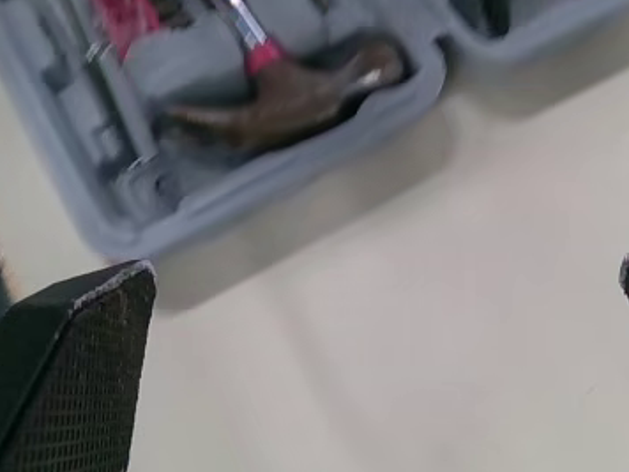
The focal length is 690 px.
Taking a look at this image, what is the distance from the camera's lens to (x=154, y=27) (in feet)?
0.698

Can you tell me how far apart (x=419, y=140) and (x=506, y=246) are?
4.1 centimetres

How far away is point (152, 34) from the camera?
20.8cm

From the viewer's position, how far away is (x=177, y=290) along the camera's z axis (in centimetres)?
19.7

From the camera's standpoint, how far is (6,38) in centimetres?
21.2

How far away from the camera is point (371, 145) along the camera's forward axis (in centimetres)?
19.8

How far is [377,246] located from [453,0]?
83mm

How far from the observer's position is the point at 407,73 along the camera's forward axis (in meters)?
0.206

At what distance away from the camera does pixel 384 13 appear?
209 millimetres

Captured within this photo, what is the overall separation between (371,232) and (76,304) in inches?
5.33

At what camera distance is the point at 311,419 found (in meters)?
0.188

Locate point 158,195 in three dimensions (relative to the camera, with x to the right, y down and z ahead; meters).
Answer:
(-0.045, -0.012, 0.199)

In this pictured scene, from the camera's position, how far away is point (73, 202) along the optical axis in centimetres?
19.6

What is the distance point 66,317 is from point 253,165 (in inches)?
4.81

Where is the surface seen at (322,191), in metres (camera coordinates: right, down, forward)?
(0.002, -0.013, 0.204)

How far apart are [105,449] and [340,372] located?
0.384ft

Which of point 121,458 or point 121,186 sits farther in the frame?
point 121,186

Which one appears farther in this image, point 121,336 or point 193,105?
point 193,105

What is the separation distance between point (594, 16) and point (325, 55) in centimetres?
8.3

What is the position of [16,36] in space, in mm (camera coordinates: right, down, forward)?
(-93, -62, 216)
